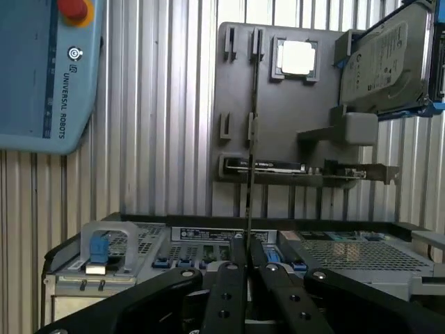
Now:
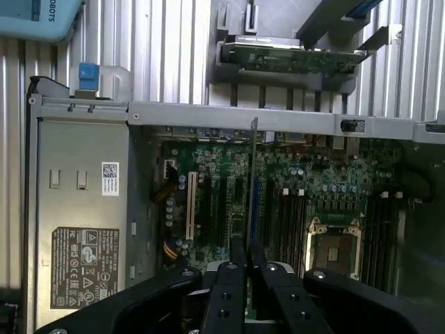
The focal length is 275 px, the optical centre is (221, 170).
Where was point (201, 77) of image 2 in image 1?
[204, 174]
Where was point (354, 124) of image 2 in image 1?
hidden
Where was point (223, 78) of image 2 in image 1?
[226, 180]
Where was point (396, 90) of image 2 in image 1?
[397, 182]
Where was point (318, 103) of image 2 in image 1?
[319, 198]
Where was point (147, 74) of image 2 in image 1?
[152, 175]
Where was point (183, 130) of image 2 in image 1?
hidden
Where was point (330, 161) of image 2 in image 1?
hidden
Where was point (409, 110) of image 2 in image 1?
[410, 202]
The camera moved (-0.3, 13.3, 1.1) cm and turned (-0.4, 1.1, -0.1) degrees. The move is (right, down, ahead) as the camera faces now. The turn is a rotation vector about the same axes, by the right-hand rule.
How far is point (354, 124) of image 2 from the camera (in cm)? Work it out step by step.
Same point in image 1: hidden, so can't triangulate
Depth by eye ≈ 21.5 cm
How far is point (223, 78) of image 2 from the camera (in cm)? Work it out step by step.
Same point in image 1: (226, 180)
Lens distortion: small
Without the rotation = (226, 180) rotated by (0.4, -1.1, 0.1) degrees = (221, 178)
Disparity in y = 178 − 78 = 100 px
Pixels from centre = 178 − 170 = 8 px
Depth = (focal length × move down − pixels from centre × move ahead) / disparity = (275 × 13.3 − 8 × 1.1) / 100 = (3657.5 − 8.8) / 100 = 3648.7 / 100 = 36.5 cm
